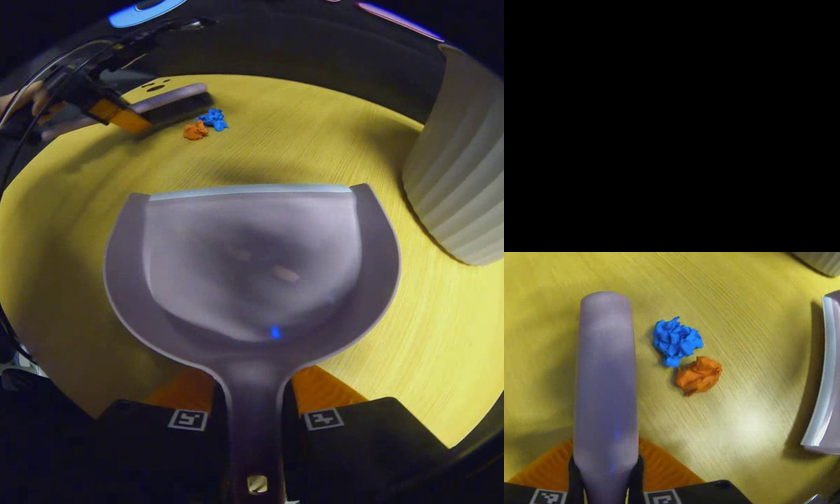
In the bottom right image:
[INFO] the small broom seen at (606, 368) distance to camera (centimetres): 11.0
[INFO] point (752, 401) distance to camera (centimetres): 17.7
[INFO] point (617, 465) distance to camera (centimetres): 10.3
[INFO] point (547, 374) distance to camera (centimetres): 15.5
